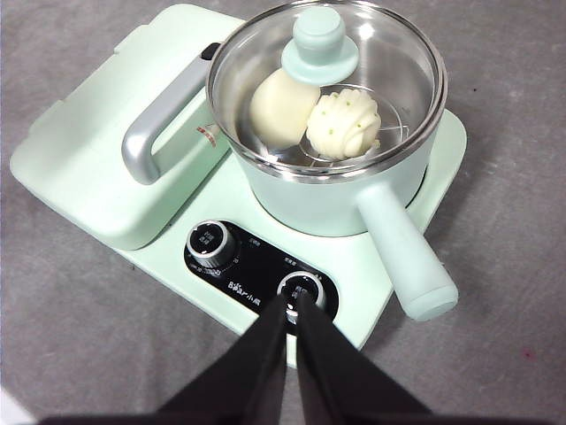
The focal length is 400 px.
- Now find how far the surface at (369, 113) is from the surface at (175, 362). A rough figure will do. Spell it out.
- two hundred fifty-six millimetres
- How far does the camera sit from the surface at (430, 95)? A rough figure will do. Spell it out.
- two hundred sixty-six millimetres
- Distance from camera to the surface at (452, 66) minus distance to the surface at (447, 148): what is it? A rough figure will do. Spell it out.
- one hundred eighteen millimetres
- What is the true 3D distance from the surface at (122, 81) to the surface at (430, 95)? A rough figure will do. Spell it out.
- two hundred eighty-eight millimetres
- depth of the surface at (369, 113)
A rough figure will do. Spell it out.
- two hundred ninety millimetres
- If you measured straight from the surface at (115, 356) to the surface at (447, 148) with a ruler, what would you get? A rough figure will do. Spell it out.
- three hundred thirty-six millimetres
